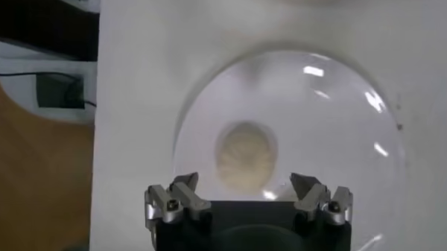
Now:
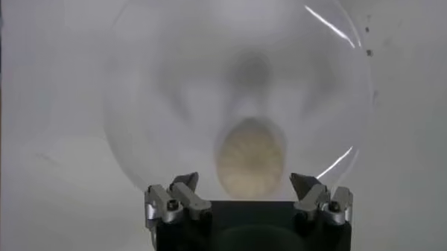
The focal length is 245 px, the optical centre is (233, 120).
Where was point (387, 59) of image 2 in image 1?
[417, 133]
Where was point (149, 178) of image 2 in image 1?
hidden
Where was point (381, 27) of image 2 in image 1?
[411, 104]
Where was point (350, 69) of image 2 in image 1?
[385, 143]
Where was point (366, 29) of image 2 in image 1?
[398, 106]
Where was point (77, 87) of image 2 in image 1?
[153, 155]
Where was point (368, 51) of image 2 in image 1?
[399, 125]
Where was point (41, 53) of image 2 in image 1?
[125, 127]
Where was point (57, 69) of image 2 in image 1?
[137, 140]
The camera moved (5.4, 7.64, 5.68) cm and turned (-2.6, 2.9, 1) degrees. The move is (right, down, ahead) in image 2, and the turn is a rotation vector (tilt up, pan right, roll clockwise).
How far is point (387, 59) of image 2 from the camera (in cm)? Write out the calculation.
Same point in image 1: (417, 133)
Lens distortion: small
With the camera's turn undone = (417, 133) rotated by (2.6, -2.9, -1) degrees = (398, 119)
Shift in y = 119 - 59 = 60 px
Pixels from centre = 119 - 120 = -1 px
Depth = (focal length · move down - pixels from centre · move ahead) / shift = (245 · 7.64 - (-1) · 5.68) / 60 = (1871.8 - (-5.68)) / 60 = 1877.48 / 60 = 31.3 cm
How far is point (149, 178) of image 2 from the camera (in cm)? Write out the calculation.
Same point in image 1: hidden, so can't triangulate
Depth by eye ≈ 29.5 cm
